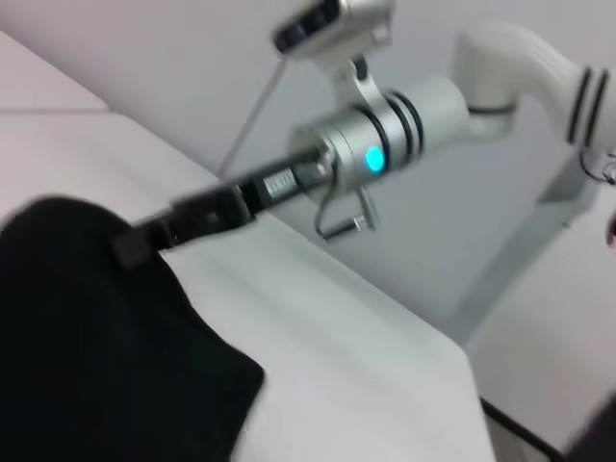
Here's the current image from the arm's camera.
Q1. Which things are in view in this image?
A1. Robotic arm, black gripper, black fabric, white table

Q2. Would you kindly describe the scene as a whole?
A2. A white robotic arm with a glowing blue light extends from the upper right, and its black end reaches toward dark fabric on the left. The fabric lies on a white surface with a curved edge, and a pale grey background is visible beyond it. The image is somewhat blurred and appears tilted.

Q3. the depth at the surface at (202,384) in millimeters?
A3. 373

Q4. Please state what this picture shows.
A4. The picture shows a white robotic arm with a black gripper reaching toward a piece of black fabric on a white surface.

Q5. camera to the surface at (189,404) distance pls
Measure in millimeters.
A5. 347

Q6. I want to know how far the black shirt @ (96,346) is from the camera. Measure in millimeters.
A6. 345

